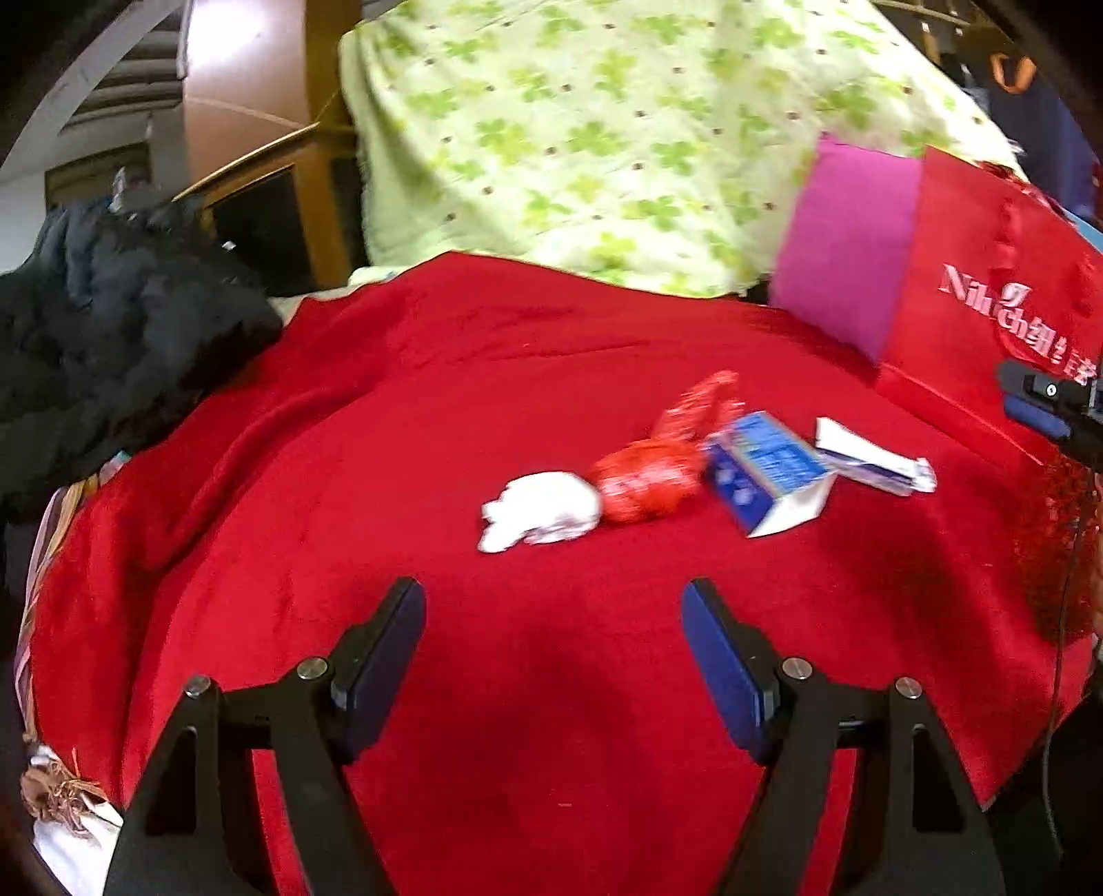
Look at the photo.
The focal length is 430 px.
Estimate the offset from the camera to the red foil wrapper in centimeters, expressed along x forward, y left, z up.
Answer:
(27.7, -6.5, -0.1)
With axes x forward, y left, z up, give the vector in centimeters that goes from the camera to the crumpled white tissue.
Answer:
(27.3, 0.7, -2.7)
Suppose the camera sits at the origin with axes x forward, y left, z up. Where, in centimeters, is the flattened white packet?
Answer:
(27.7, -26.7, 0.9)
